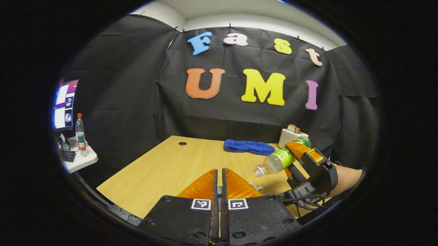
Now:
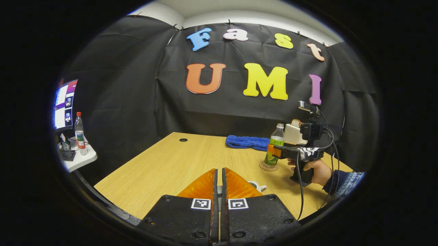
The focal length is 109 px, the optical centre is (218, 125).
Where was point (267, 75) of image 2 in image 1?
[265, 81]
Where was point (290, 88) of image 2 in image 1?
[287, 94]
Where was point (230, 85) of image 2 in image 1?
[229, 91]
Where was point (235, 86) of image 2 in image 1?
[233, 92]
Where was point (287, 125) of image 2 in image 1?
[283, 130]
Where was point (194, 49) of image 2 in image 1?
[194, 53]
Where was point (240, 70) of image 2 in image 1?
[239, 76]
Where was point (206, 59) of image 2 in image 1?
[206, 63]
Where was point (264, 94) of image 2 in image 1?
[261, 100]
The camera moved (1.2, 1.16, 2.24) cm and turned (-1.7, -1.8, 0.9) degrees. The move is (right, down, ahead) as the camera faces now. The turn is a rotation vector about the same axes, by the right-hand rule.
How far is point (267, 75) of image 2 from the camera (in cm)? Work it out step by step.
In image 1: (265, 81)
Lens distortion: too large to triangulate
Depth: about 67.2 cm
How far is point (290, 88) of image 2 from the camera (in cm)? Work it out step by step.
In image 1: (287, 94)
Lens distortion: too large to triangulate
Depth: about 64.5 cm
